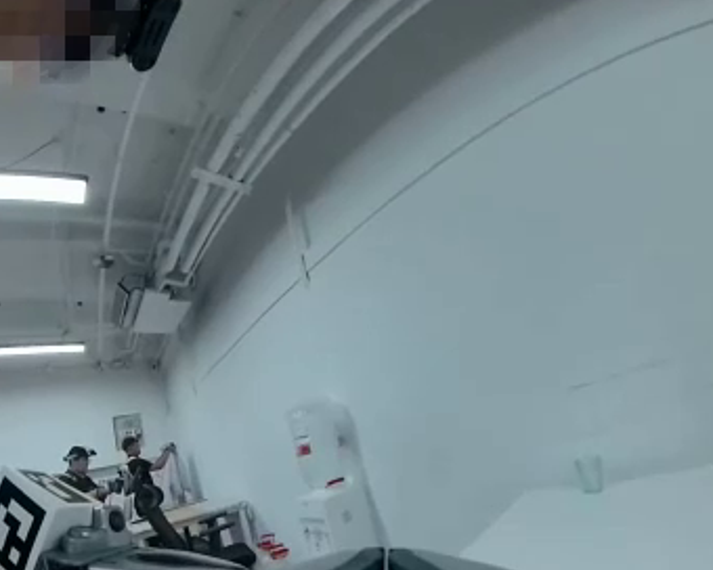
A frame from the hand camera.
<question>Give me the depth of pixel x=521, y=457. Use centimeters. A rough figure will do.</question>
<answer>90 cm</answer>
<question>How do pixel x=265, y=294 and pixel x=418, y=332 compare, which is closer to the camera?</question>
<answer>Pixel x=418, y=332</answer>
<question>Find the depth of pixel x=351, y=539. Use centimeters. A rough figure will do.</question>
<answer>120 cm</answer>
